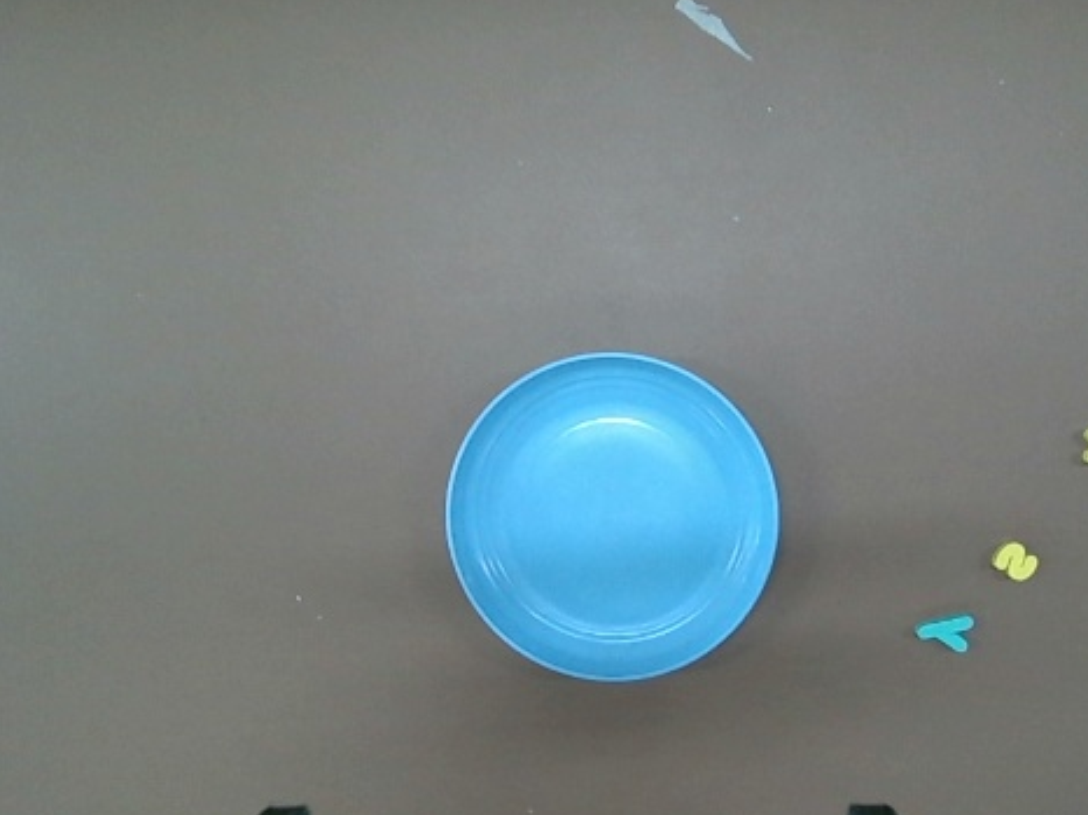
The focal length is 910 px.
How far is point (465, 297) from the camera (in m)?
0.548
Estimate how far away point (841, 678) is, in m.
0.572
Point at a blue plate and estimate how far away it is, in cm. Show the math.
Location: (615, 491)
Edges: (496, 400), (730, 634)
Size in pixels = sqrt((730 - 496)**2 + (634 - 400)**2) = 331 px
True size ~ 19.8 cm
Depth = focal length * true size / size in pixels = 910 * 19.8 / 331 = 54.4 cm
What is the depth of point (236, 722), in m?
0.586
